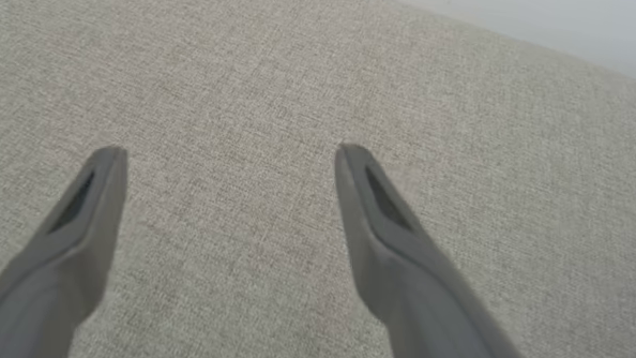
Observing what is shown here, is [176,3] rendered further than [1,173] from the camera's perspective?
Yes

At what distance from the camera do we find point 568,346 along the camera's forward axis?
0.18 m

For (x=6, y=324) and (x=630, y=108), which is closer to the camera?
(x=6, y=324)

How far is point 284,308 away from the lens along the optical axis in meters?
0.17

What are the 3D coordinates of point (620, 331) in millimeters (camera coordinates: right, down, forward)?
(98, 49, 193)

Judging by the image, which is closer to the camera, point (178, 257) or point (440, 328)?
point (440, 328)

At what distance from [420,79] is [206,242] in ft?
0.43

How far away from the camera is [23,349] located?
64 mm

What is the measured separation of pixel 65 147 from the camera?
18.2 centimetres

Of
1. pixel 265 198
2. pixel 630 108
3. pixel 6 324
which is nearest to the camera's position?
pixel 6 324

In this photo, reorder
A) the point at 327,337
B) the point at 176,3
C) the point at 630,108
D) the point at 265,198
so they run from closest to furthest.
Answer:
the point at 327,337 < the point at 265,198 < the point at 176,3 < the point at 630,108

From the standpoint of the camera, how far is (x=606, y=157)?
0.24m

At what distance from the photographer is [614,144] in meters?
0.25

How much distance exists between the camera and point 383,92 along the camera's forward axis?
0.777 ft

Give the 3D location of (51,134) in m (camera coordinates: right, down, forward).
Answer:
(-0.098, -0.016, 0.184)

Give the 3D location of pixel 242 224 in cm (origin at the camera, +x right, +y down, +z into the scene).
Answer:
(-2.6, 1.5, 18.2)

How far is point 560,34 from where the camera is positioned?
44.2 centimetres

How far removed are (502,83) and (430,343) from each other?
0.21m

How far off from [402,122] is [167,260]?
0.371 ft

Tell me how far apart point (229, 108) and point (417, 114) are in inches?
3.19

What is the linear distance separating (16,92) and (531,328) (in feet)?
0.66

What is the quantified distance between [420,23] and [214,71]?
0.12 meters

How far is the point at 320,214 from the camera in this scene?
0.19 m
